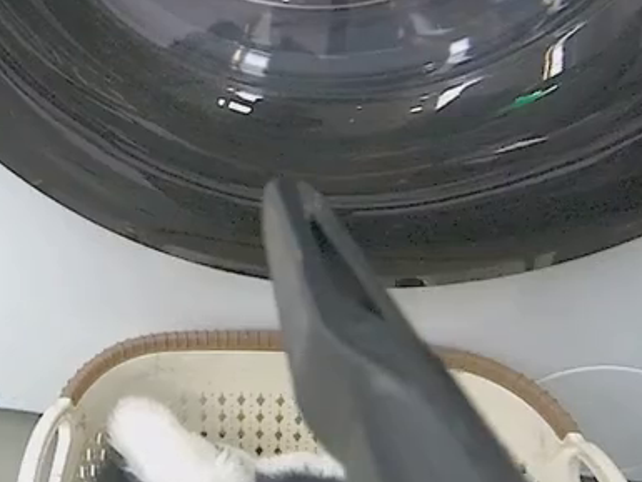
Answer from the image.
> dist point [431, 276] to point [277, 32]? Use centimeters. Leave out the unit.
14.9
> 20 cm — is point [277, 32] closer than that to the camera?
No.
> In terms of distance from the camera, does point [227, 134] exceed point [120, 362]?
No.
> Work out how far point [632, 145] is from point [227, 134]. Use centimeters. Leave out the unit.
18.1
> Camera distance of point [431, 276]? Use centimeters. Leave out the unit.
43.3
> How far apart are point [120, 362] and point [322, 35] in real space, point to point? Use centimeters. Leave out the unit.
23.2
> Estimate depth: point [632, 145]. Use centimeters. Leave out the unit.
39.5
